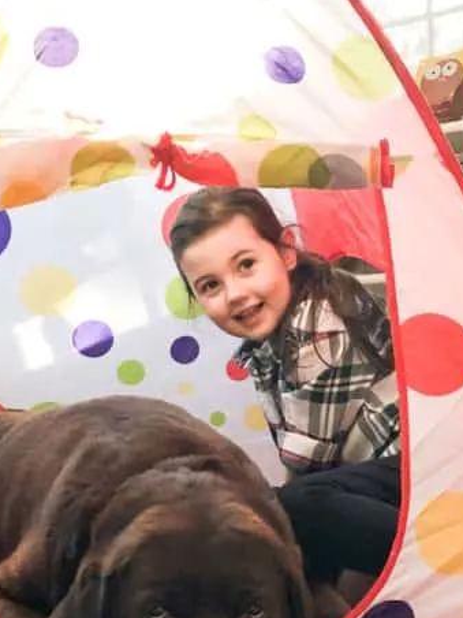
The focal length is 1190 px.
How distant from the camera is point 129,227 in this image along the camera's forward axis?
4.98ft

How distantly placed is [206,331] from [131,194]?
0.65 ft

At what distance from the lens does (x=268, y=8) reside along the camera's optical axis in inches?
52.7

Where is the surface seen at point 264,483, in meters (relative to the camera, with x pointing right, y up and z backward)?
(0.04, -0.19, -1.28)

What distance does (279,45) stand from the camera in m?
1.33

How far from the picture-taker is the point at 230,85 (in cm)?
132

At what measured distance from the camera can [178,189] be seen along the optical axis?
59.4 inches

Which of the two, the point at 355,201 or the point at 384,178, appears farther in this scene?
the point at 355,201

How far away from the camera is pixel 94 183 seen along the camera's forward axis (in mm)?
1203

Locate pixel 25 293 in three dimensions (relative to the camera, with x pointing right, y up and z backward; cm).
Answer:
(-26, 2, -148)

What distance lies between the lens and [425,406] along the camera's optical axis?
4.10 feet

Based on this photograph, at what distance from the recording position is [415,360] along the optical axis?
4.12 ft

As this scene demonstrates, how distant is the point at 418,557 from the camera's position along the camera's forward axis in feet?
3.99

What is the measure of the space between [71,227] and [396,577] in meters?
0.61

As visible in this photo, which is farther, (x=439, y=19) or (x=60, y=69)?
(x=439, y=19)

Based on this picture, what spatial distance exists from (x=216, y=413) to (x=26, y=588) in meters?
0.42

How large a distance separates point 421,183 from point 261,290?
23 centimetres

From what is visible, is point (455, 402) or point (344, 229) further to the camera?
point (344, 229)

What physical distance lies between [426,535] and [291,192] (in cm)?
49

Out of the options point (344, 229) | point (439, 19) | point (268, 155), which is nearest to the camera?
point (268, 155)

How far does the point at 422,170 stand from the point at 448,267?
11cm

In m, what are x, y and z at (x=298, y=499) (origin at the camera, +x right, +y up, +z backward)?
(0.07, -0.21, -1.29)

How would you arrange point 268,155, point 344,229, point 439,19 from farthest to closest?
point 439,19
point 344,229
point 268,155
